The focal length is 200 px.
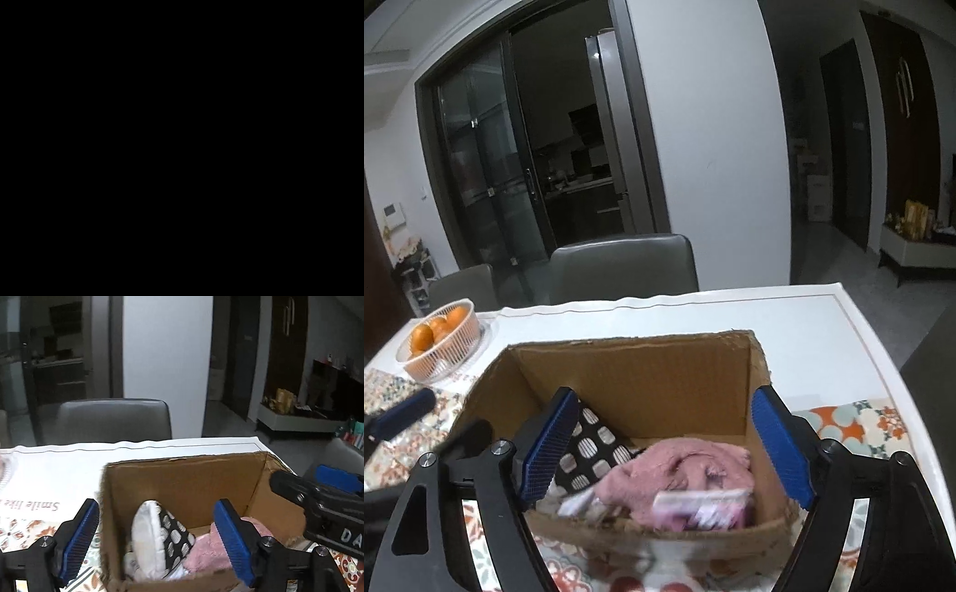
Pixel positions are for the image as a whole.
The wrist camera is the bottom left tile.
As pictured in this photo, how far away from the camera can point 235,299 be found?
2.624 m

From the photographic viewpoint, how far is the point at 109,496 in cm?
21.9

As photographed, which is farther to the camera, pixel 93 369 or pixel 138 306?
pixel 93 369

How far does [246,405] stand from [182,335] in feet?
6.397

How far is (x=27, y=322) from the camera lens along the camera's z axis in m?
0.907

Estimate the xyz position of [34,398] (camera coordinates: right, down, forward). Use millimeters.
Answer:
(-1103, -356, 1195)

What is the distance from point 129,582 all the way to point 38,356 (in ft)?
12.577

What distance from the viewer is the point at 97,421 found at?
57.2 centimetres

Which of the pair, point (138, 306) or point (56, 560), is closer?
point (56, 560)

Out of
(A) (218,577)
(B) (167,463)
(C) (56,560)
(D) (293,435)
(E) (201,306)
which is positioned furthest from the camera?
(D) (293,435)

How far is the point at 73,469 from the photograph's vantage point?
43.2cm

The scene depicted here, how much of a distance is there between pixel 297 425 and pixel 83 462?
96.68 inches

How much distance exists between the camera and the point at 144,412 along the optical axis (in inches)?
23.52

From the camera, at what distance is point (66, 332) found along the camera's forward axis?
2.542 meters

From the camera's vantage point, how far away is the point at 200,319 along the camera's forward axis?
115.8 centimetres

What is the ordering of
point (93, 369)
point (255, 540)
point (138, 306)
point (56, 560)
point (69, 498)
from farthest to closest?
point (93, 369), point (138, 306), point (69, 498), point (255, 540), point (56, 560)

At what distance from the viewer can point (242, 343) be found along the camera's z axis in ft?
9.068

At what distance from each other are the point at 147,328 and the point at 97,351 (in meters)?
0.412

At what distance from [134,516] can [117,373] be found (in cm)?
116.0

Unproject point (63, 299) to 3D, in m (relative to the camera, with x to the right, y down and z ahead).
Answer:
(-1.790, -2.366, 2.173)

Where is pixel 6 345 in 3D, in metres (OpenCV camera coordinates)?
(-2.508, -1.514, 1.833)

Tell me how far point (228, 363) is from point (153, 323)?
2458 mm

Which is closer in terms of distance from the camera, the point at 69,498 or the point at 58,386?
the point at 69,498
